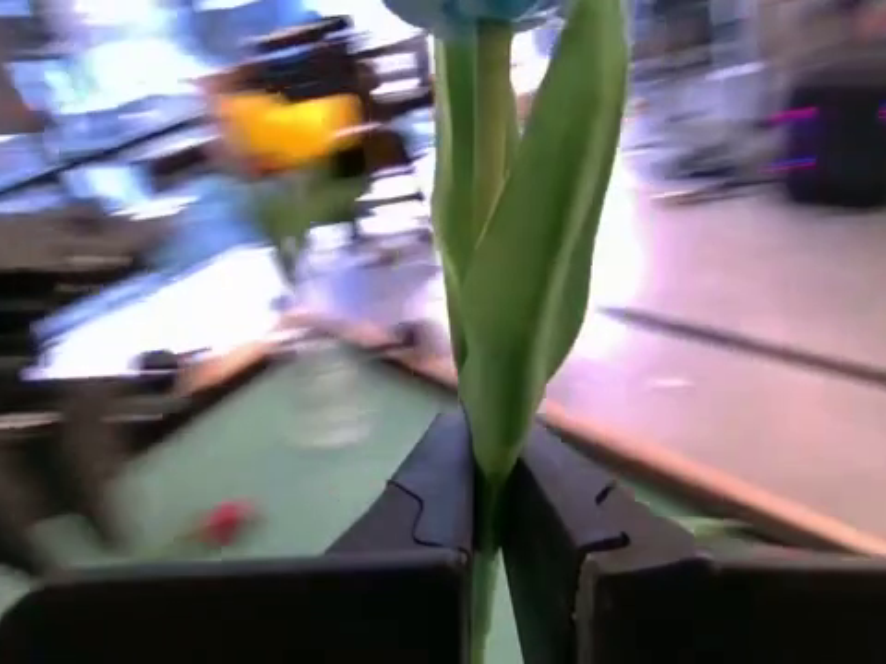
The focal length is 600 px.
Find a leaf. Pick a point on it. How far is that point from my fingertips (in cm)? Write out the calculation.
Where the fingertips would meet: pixel (498, 433), depth ~ 10.9 cm
Leaf: pixel (525, 284), depth ~ 7.9 cm
Ahead = object depth - fingertip depth = 7.9 - 10.9 = -3.0 cm
Right of the fingertips ~ 0.1 cm
Down from the fingertips ~ -2.5 cm
Distance = sqrt(ahead**2 + right**2 + down**2) = sqrt((-3.0)**2 + 0.1**2 + (-2.5)**2) = 3.9 cm
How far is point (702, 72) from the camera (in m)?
3.260
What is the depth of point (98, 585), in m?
0.034
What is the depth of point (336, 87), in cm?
231.8
